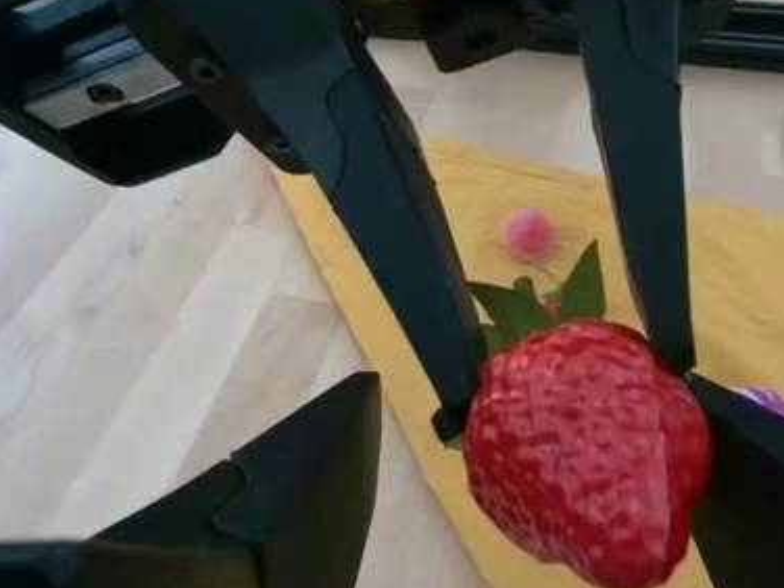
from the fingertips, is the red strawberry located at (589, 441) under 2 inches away Yes
